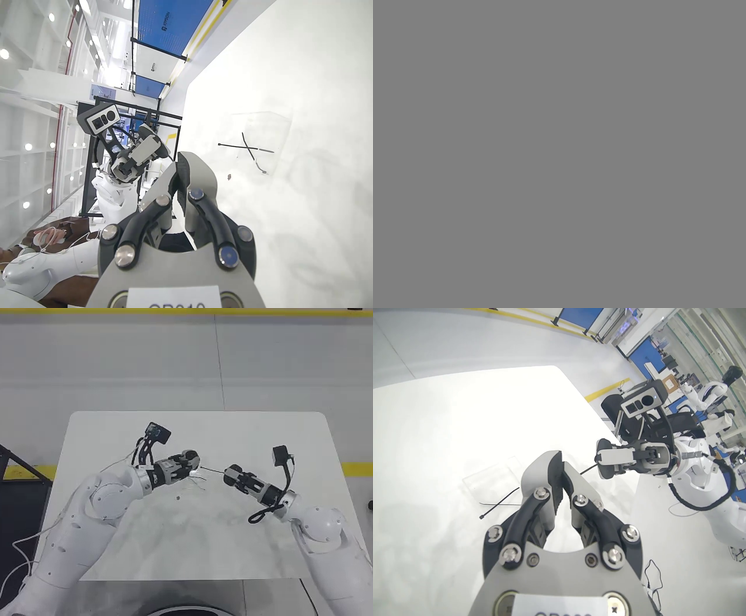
Input: What is the distance between the surface at column 161, row 189 and the surface at column 197, row 106, measured point to point? Use metres.
Output: About 0.521 m.
Input: i need the depth for the surface at column 75, row 193
Use metres.
Output: Depth: 3.621 m.
Input: How far off is the surface at column 161, row 189 from whoever took this picture? Use metres.
Output: Somewhere near 0.088 m.
Input: Looking at this photo, what's the depth of the surface at column 38, row 150? Use metres.
Output: The depth is 2.437 m.
Input: Estimate depth: the surface at column 261, row 79. Use metres.
Output: Roughly 0.270 m.
Input: Is the surface at column 197, row 106 more in the foreground than the surface at column 163, row 22? True or false?
Output: true
Input: Camera-to-surface at column 303, row 179 range? Use metres.
Output: It's 0.172 m away.
